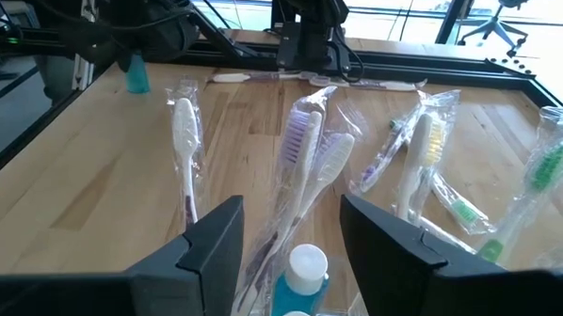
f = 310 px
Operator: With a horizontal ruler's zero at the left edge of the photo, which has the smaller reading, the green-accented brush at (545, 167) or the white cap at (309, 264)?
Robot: the white cap
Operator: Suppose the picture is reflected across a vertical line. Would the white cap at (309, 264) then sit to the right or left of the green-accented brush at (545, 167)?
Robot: right
